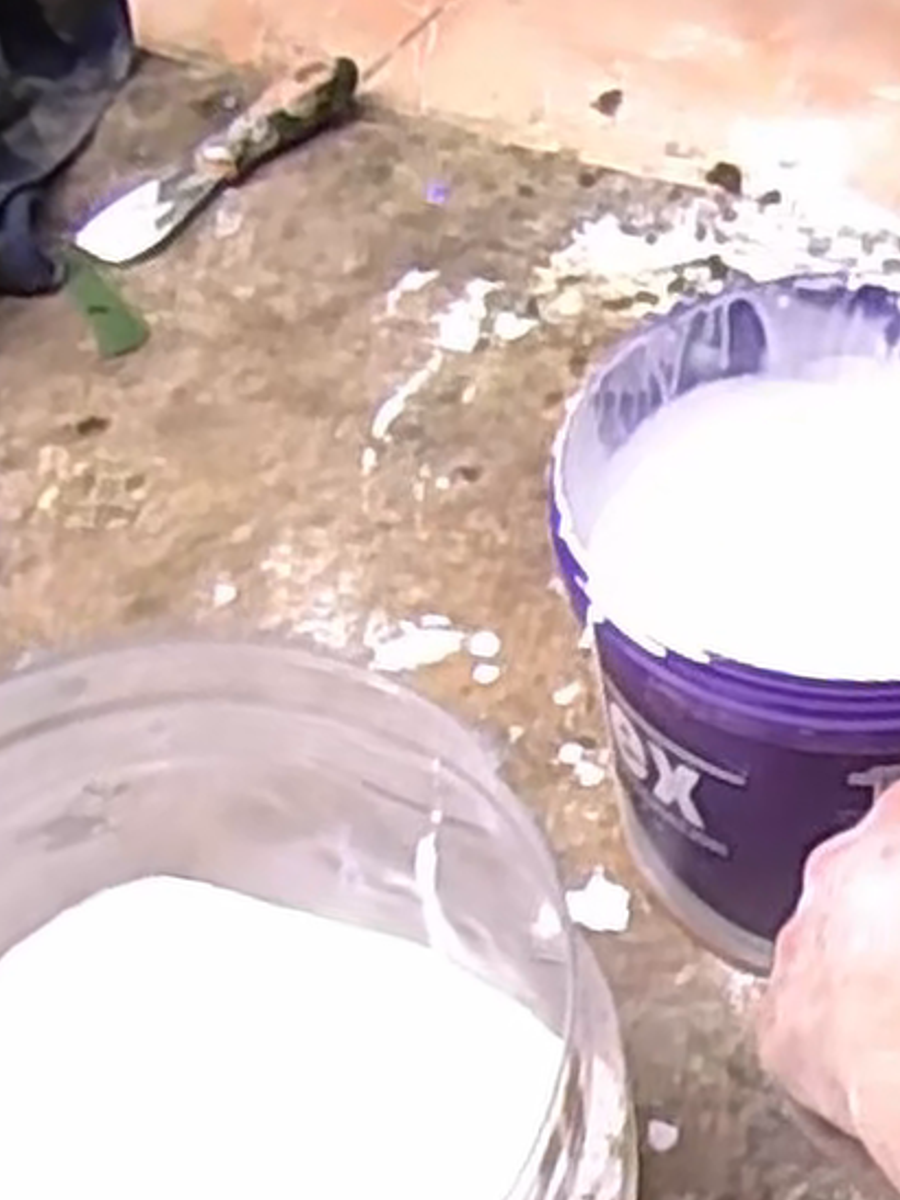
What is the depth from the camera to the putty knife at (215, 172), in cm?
95.3
